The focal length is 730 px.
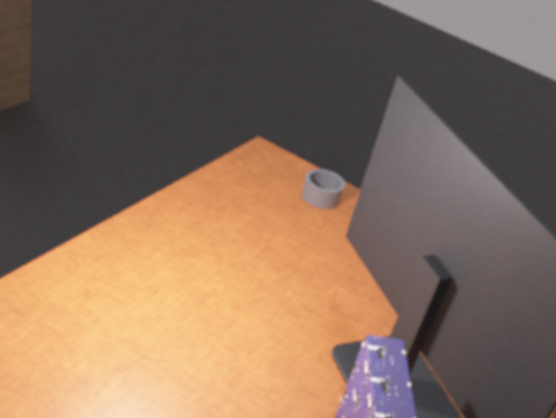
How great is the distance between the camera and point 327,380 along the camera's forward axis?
1.243 metres

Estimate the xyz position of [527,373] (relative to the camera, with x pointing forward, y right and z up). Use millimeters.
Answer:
(939, 331, -219)

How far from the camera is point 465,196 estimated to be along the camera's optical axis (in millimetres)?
1043

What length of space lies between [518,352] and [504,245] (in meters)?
0.145

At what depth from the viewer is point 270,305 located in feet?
4.490

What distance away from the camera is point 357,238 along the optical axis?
1.346m

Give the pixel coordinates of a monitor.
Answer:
(471, 285)

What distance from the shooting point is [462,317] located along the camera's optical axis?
41.87 inches

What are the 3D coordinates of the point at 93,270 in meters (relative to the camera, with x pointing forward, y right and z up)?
(1.354, -0.327, -0.110)

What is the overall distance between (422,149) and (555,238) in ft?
1.029

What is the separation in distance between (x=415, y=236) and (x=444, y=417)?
31.5 centimetres

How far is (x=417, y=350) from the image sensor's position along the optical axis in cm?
116.2

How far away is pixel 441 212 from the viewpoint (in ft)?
3.612

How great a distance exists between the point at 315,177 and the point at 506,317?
0.804m

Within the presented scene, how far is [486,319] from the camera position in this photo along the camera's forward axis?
3.317 ft
